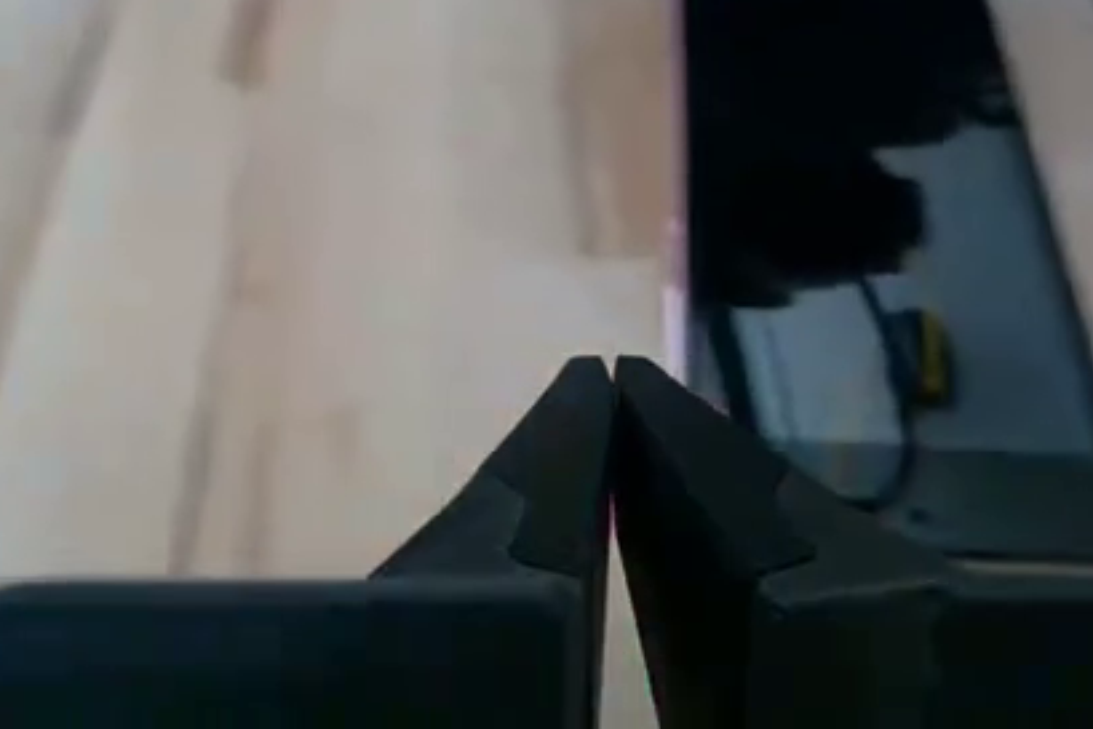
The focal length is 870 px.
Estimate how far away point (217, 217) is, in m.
0.190
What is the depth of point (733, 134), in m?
0.189
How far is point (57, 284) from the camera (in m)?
0.183
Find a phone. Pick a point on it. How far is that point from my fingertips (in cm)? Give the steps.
Where the fingertips would meet: at (612, 400), depth ~ 10.9 cm
Phone: at (877, 332), depth ~ 16.1 cm
Forward = object depth - fingertip depth = 16.1 - 10.9 = 5.2 cm
Right of the fingertips ~ 5.4 cm
Down from the fingertips ~ -0.4 cm
Straight-line distance = sqrt(forward**2 + right**2 + down**2) = sqrt(5.2**2 + 5.4**2 + (-0.4)**2) = 7.5 cm
